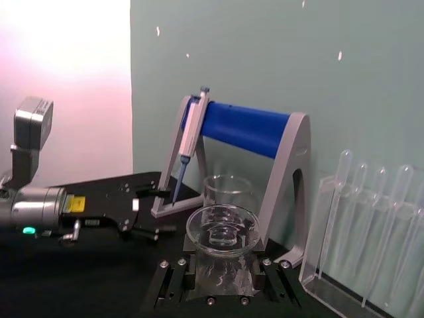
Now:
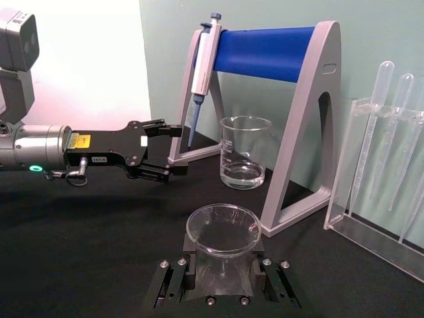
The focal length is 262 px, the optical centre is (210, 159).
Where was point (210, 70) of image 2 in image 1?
[197, 135]
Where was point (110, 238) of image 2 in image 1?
[94, 299]
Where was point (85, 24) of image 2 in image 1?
[78, 72]
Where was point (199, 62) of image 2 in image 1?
[187, 127]
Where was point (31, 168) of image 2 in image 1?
[24, 231]
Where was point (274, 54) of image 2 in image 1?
[255, 131]
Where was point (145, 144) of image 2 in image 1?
[136, 208]
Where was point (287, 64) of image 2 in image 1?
[266, 141]
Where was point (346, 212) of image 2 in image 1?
[317, 273]
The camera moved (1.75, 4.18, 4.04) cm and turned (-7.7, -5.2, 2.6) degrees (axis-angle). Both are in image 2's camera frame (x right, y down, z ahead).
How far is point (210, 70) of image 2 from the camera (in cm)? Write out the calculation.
Same point in image 1: (197, 135)
Lens distortion: small
With the camera's turn undone = (197, 135) rotated by (7.7, 5.2, -2.6) degrees = (219, 99)
Disparity in y = 99 − 70 = 29 px
Pixels from centre = 99 − 159 = -60 px
Depth = (focal length × move down − pixels from centre × move ahead) / disparity = (262 × 4.18 − (-60) × 4.04) / 29 = (1095.16 − (-242.4)) / 29 = 1337.56 / 29 = 46.1 cm
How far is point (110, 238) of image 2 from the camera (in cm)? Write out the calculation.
Same point in image 1: (94, 299)
Lens distortion: small
With the camera's turn undone = (94, 299) rotated by (7.7, 5.2, -2.6) degrees = (132, 257)
Disparity in x = 132 − 110 = 22 px
Pixels from centre = 132 − 210 = -78 px
Depth = (focal length × move right − pixels from centre × move ahead) / disparity = (262 × 1.75 − (-78) × 4.04) / 22 = (458.5 − (-315.12)) / 22 = 773.62 / 22 = 35.2 cm
